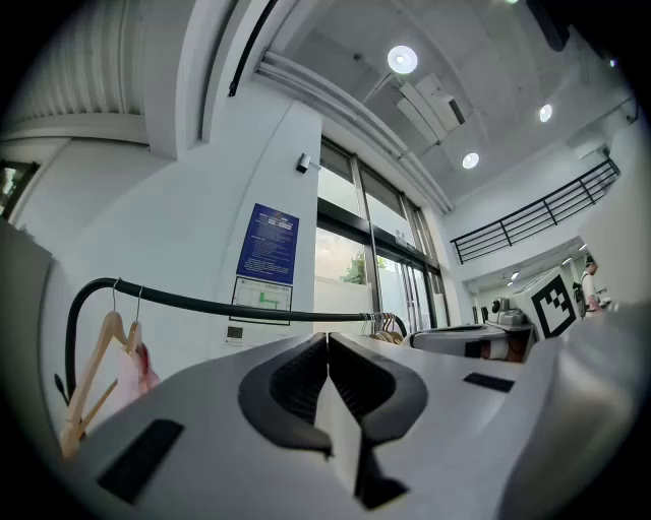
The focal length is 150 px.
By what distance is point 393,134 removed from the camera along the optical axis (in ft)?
8.29

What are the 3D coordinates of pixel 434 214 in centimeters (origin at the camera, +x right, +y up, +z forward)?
(342.3, 141.1, 416.3)

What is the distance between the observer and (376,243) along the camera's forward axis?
6.623ft

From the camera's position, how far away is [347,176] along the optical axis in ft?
8.18

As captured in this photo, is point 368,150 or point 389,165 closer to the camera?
point 368,150

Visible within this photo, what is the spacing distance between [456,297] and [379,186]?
10.605 feet

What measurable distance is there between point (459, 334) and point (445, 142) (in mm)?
5237

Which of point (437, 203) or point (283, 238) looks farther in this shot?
point (437, 203)

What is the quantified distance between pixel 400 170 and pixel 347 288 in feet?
11.18

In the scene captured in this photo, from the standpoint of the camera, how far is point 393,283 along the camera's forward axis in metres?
2.03

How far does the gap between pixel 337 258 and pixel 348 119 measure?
8.825 feet

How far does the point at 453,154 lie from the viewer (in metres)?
3.16

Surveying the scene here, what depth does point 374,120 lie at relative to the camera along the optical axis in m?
2.28

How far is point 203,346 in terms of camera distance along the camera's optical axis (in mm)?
491

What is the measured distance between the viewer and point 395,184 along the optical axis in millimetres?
3548

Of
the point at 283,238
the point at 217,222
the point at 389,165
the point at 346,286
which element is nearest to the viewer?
the point at 217,222

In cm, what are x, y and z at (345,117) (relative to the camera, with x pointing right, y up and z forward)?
(35.1, 262.4, 221.8)
